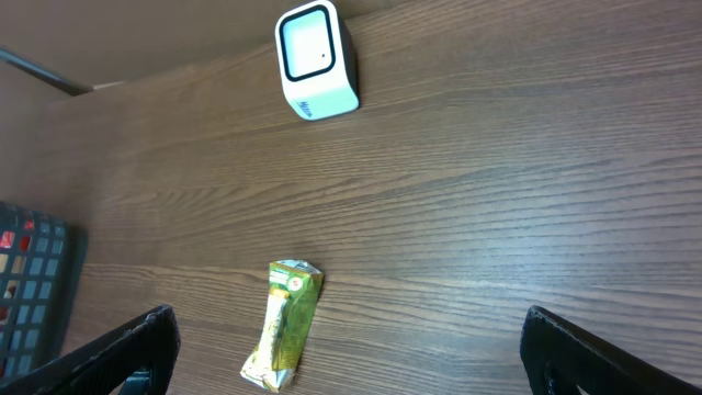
| more remote of pixel 87,271 and pixel 29,104 | Pixel 29,104. |
| pixel 211,74 camera depth | 63 centimeters. |
| farther object (pixel 109,323 | pixel 295,346) | Pixel 109,323. |
| lens-to-pixel 85,317 distance | 59 centimeters. |
| sensor-to-pixel 155,157 distance | 63 centimeters. |
